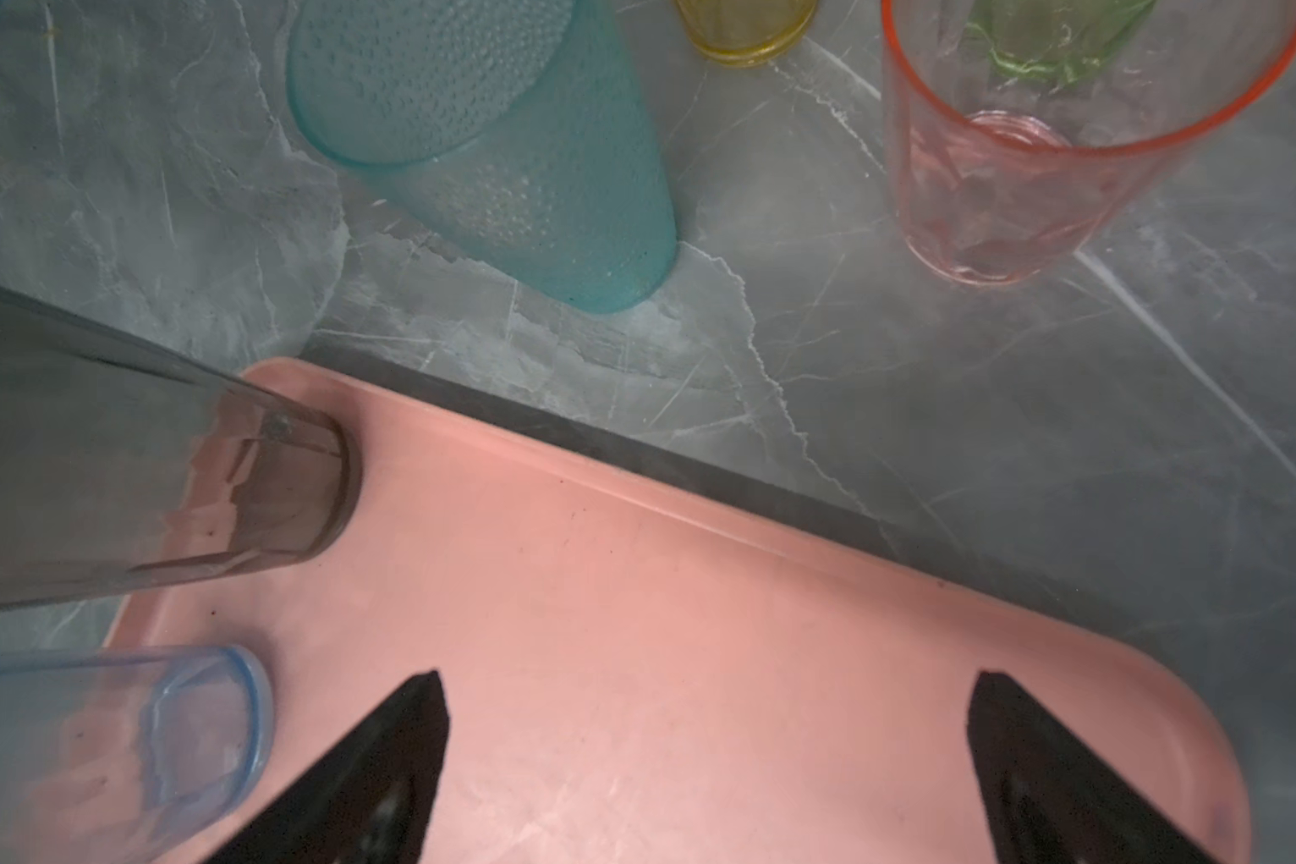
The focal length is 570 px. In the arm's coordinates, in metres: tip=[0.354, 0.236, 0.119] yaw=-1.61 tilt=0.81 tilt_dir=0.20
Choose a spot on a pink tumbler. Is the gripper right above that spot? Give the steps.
Pink tumbler: at (1022, 151)
Going straight down, the gripper lands at: (770, 642)
Offset right in the picture ≈ 0.067 m
Offset up in the picture ≈ 0.097 m
Picture right, in the arm's axes = (cos(yaw), sin(yaw)) = (cos(-1.61), sin(-1.61)) = (-0.039, -0.999)
Picture up, in the arm's axes = (-sin(yaw), cos(yaw)) = (0.999, -0.039)
Move = offset right × picture right + offset up × picture up = 0.067 × (-0.039, -0.999) + 0.097 × (0.999, -0.039) = (0.094, -0.071) m
New position = tip + move = (0.354, 0.236) + (0.094, -0.071) = (0.448, 0.165) m
Distance to move = √(0.094² + (-0.071)²) = 0.118 m
Lined up (within 0.02 m)? 0.118 ≥ 0.02, so no
